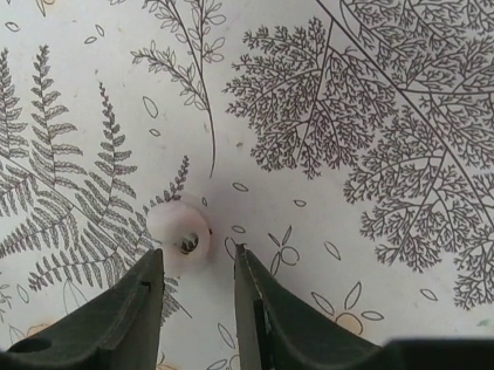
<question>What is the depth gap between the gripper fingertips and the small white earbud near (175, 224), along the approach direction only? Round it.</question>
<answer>2 centimeters</answer>
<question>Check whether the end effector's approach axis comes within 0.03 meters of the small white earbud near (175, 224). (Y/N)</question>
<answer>Y</answer>
